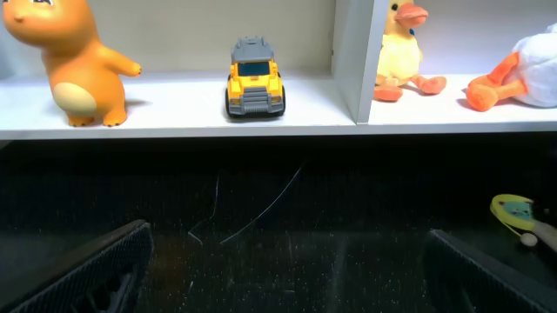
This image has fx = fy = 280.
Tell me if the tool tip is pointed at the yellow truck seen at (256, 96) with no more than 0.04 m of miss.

yes

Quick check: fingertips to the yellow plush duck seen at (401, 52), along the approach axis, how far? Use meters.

Approximately 0.293 m.

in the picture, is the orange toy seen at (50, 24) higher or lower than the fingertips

The orange toy seen at (50, 24) is higher in the picture.

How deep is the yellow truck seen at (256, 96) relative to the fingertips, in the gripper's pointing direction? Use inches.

8.2 in.

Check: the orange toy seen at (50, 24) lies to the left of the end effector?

yes

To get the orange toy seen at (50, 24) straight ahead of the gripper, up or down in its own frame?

Go up.

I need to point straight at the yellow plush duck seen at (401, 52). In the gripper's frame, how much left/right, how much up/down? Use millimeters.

Go 135 mm right and 37 mm up.

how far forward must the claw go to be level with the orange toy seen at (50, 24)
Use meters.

0.190 m or so.

